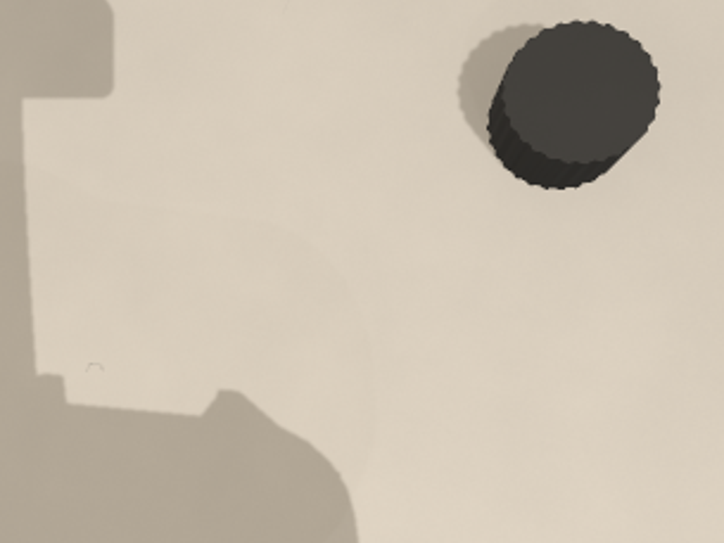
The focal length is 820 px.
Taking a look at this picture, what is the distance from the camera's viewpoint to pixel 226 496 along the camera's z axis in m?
0.197

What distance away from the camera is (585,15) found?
22.3 centimetres

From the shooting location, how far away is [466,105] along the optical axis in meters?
0.218

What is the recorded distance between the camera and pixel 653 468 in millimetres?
202

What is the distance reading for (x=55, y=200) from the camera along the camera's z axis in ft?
0.692

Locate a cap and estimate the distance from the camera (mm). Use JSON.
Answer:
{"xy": [573, 105], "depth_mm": 198}

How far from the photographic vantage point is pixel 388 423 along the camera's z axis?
20.2 cm
